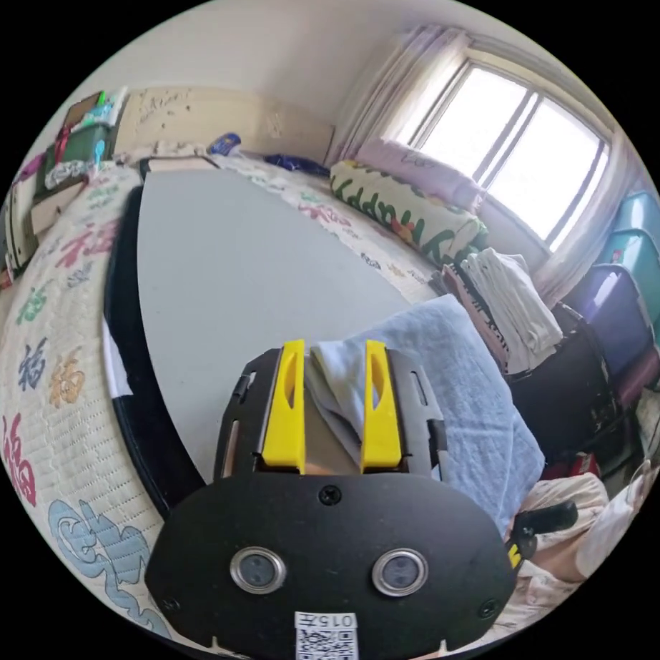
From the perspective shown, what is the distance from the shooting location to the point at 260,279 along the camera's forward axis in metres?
0.277

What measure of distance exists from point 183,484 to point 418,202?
110.6cm

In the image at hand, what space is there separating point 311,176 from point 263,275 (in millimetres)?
1559

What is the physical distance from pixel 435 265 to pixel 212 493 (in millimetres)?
1009

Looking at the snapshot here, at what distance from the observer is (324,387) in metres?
0.189

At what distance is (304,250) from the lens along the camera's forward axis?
0.387 metres

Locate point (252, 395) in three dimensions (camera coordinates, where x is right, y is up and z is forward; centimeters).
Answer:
(-3.4, -2.8, 8.1)

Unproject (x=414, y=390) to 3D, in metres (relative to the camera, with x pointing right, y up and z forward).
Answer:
(0.038, -0.027, 0.083)

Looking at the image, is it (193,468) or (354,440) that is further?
(354,440)

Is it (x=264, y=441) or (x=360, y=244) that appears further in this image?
(x=360, y=244)

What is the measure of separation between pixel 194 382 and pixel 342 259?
0.362m

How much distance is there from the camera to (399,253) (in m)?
0.691

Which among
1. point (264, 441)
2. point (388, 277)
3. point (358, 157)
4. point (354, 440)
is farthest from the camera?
point (358, 157)

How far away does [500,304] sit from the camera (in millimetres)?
439

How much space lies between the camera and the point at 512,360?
0.395 metres

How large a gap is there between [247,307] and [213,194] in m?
0.503

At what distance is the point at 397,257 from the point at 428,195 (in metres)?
0.501

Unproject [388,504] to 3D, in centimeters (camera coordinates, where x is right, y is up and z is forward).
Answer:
(1.5, -4.7, 4.0)

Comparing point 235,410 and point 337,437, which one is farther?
point 337,437

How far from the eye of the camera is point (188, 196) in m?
0.402

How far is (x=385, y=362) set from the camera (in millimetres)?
99

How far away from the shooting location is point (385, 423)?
0.229 ft

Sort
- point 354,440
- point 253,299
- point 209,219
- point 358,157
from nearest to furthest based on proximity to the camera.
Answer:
point 354,440 < point 253,299 < point 209,219 < point 358,157
